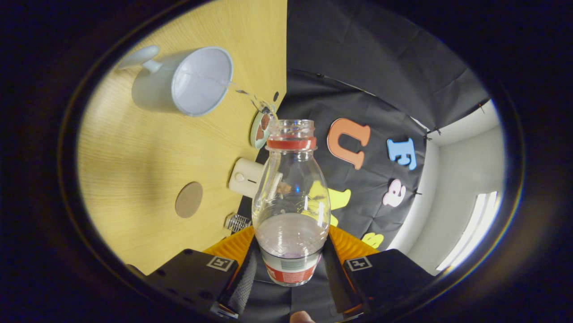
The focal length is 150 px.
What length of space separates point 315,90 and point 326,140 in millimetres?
387

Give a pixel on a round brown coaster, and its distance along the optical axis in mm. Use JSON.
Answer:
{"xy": [188, 199], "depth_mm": 325}

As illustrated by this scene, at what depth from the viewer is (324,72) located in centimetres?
74.2

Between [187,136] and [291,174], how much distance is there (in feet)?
0.972

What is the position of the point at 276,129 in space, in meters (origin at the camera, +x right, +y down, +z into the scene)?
(-0.009, -0.027, 0.087)

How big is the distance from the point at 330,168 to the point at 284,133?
0.791 metres

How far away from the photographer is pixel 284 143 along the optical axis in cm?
8.6

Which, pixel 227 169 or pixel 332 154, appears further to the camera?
pixel 332 154

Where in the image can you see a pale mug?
(187, 82)

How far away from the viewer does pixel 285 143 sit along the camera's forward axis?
8.6 centimetres

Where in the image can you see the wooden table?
(134, 157)

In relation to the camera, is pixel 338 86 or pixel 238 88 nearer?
pixel 238 88

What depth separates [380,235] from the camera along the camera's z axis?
92.5cm

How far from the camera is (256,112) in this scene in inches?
22.38

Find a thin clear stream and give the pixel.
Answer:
[244,93]

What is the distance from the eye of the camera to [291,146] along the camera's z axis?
8.6 cm

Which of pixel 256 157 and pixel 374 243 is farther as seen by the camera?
pixel 374 243

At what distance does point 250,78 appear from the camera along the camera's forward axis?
0.392 metres

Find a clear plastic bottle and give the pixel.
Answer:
(291, 193)

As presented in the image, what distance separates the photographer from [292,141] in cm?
8.6

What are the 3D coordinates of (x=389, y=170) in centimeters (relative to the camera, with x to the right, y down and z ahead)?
(72.7, 2.9, 91.1)

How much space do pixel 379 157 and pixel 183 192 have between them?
1094 millimetres

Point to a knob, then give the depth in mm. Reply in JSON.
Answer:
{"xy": [241, 177], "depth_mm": 461}
